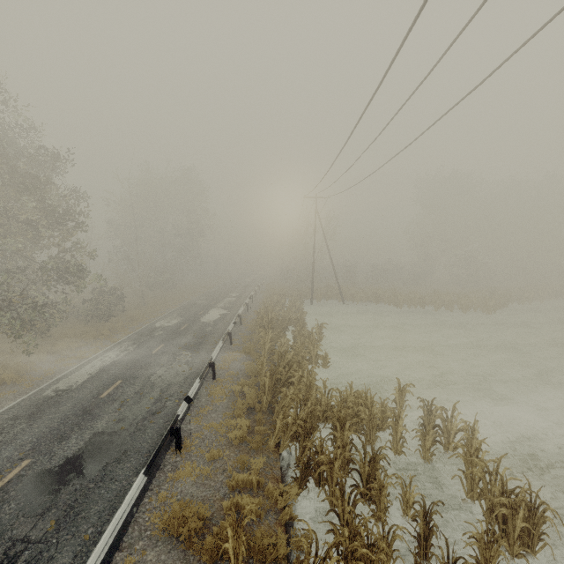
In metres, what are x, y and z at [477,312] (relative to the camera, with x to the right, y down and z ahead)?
(19.02, 2.96, 27.48)

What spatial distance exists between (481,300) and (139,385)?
30.5 m

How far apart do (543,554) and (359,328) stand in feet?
58.7

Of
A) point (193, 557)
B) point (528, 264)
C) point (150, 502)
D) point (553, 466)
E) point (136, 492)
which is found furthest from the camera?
point (528, 264)

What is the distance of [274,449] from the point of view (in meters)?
9.04

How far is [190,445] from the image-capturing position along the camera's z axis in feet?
30.0

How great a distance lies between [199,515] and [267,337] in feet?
31.8

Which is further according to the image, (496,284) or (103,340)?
(496,284)

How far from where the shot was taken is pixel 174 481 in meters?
7.70

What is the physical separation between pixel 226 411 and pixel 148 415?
2881 mm

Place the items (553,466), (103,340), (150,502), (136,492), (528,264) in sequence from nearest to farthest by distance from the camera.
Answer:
1. (136,492)
2. (150,502)
3. (553,466)
4. (103,340)
5. (528,264)

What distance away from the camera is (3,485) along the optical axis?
7.42 meters

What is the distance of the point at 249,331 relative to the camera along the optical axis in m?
21.8

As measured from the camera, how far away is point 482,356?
17234 millimetres

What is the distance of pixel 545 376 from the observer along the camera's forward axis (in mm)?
14352

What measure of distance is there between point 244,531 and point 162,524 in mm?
1982

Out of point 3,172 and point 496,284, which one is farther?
point 496,284

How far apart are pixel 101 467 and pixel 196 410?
11.5 feet

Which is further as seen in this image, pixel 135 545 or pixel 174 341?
pixel 174 341

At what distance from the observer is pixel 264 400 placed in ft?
36.5

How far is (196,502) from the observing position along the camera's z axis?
709 centimetres

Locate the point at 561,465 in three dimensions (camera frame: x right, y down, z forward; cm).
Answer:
(858, 563, 865)
